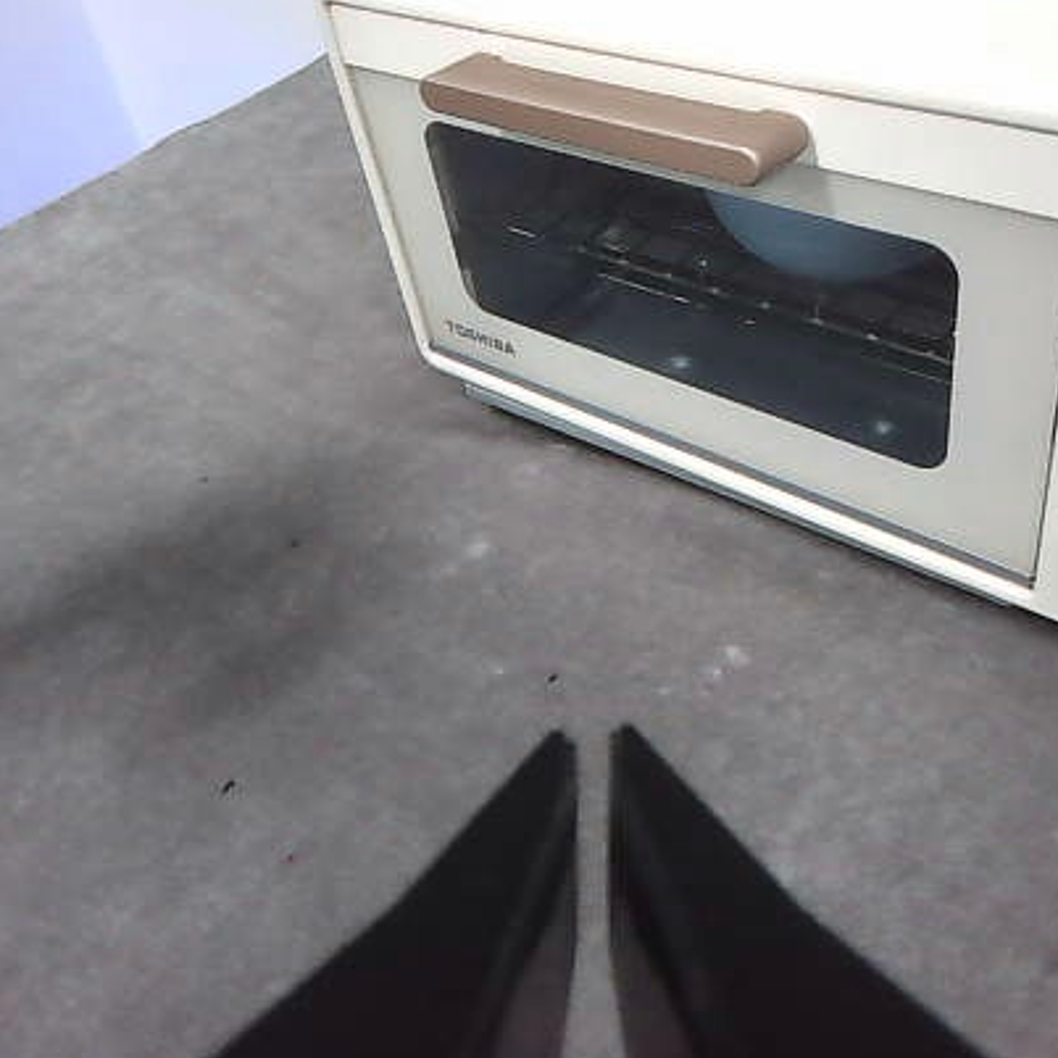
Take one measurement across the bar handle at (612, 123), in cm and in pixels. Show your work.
Actual size ≈ 2.2 cm
Edges: (607, 154), (620, 86)
Apparent size = √((620 − 607)² + (154 − 86)²) = 69 px
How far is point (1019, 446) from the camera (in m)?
0.364
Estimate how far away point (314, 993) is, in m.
0.076
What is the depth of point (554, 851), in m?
0.096
